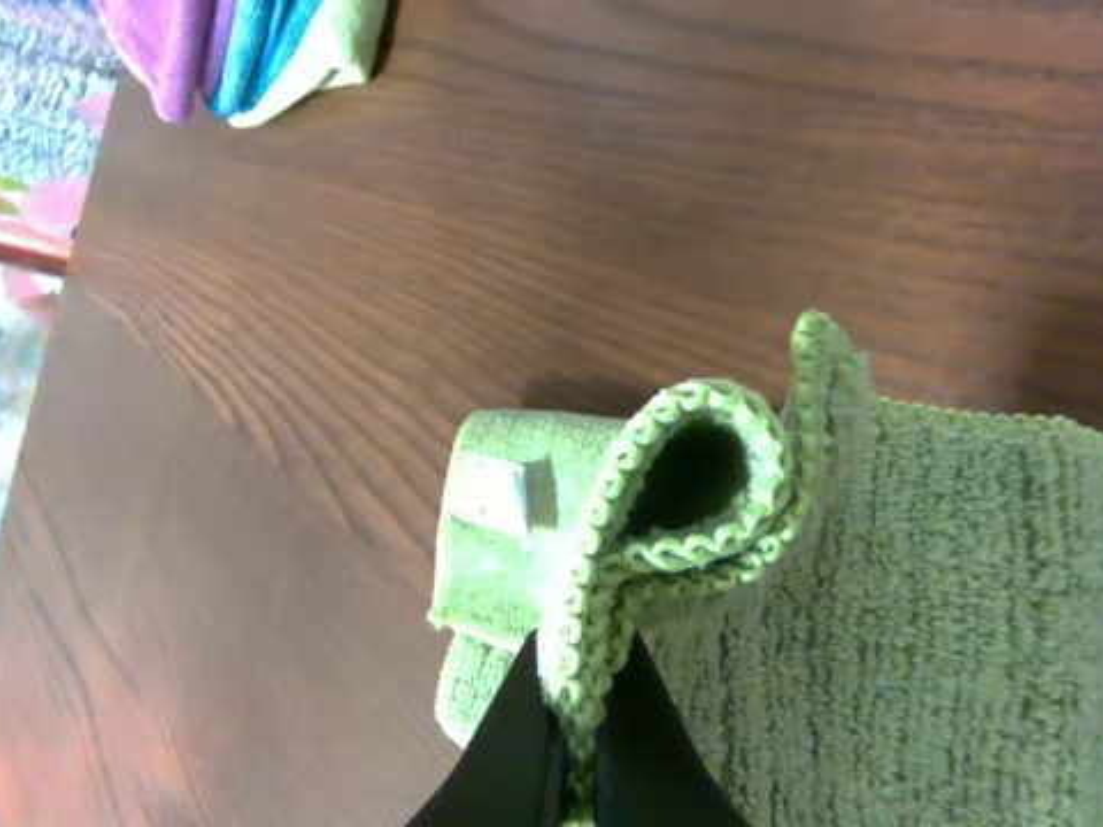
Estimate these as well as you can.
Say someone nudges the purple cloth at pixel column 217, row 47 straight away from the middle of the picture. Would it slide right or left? left
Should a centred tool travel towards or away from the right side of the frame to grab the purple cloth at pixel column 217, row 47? away from
